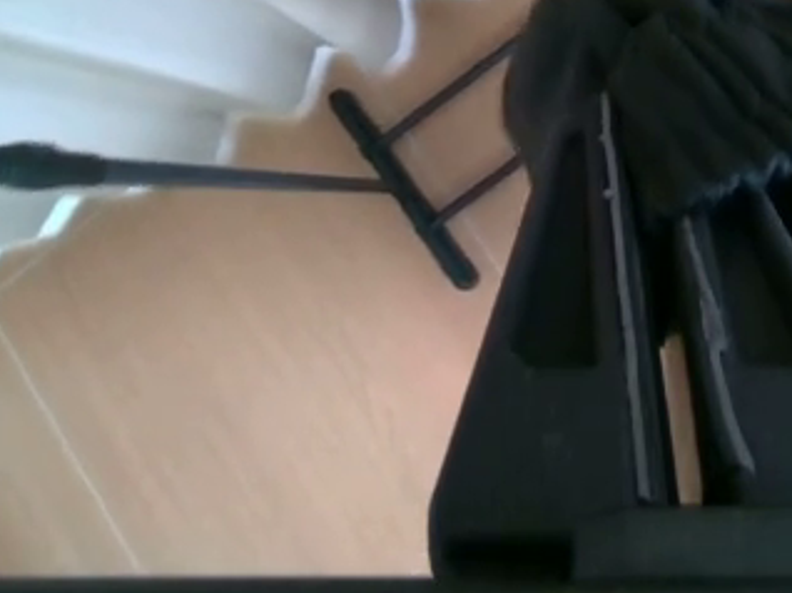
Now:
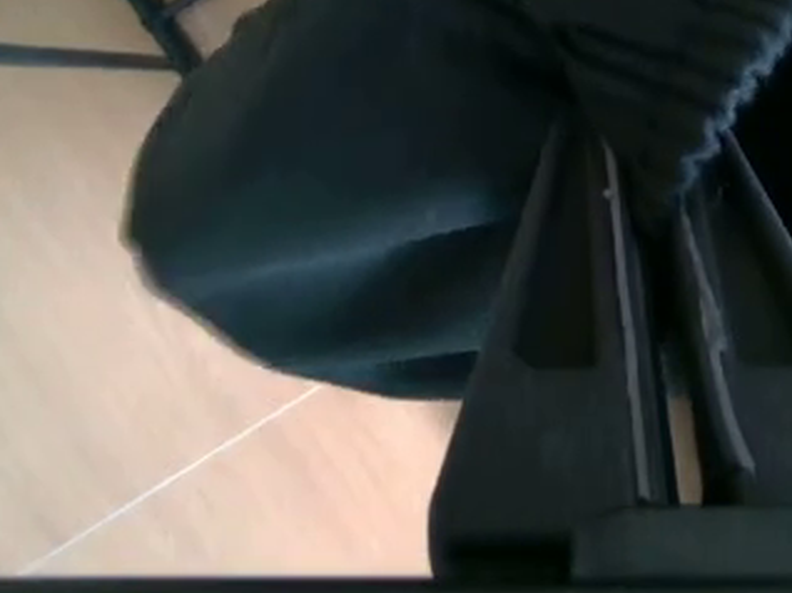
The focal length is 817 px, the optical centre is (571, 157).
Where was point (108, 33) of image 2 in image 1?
[336, 163]
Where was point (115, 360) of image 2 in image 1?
[339, 467]
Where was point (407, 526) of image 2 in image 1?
out of view
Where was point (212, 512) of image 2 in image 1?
out of view
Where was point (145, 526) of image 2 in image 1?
out of view
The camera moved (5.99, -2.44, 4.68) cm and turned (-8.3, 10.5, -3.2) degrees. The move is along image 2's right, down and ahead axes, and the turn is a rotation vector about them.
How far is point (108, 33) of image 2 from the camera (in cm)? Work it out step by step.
Match in image 1: (336, 163)
Lens distortion: small
With the camera's turn undone = (336, 163) rotated by (8.3, -10.5, 3.2) degrees = (162, 21)
Parallax in x = 162 - 108 = 54 px
Pixels from centre = 162 - 571 = -409 px
Depth = (focal length × move right - pixels from centre × move ahead) / parallax = (817 × 5.99 - (-409) × 4.68) / 54 = (4893.83 - (-1914.12)) / 54 = 6807.95 / 54 = 126.1 cm
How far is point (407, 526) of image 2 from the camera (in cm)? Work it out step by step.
Match in image 1: out of view, so can't triangulate
Estimated depth ≈ 129.6 cm
